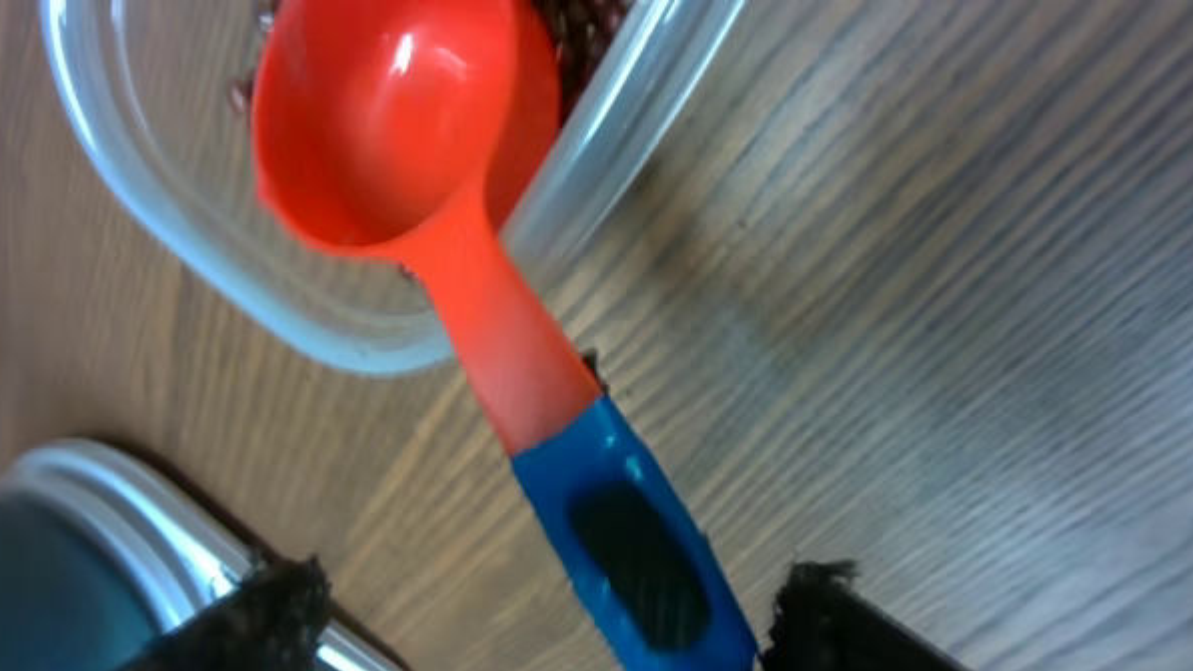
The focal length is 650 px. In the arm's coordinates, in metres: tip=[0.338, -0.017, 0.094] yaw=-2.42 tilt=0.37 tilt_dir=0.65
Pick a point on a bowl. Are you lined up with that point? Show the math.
Bowl: pixel (147, 53)
Going straight down, the gripper lands at: (584, 543)
Error right in the image ≈ -0.194 m
Error up in the image ≈ 0.080 m
Image right, in the arm's axes = (cos(yaw), sin(yaw)) = (cos(-2.42), sin(-2.42)) = (-0.751, -0.661)
Image up, in the arm's axes = (-sin(yaw), cos(yaw)) = (0.661, -0.751)
Move = error right · image right + error up · image up = -0.194 · (-0.751, -0.661) + 0.080 · (0.661, -0.751) = (0.199, 0.068) m
Target = tip + move = (0.338, -0.017) + (0.199, 0.068) = (0.537, 0.051) m
Distance to move = √(0.199² + 0.068²) = 0.210 m
Lined up (within 0.02 m)? 0.210 ≥ 0.02, so no
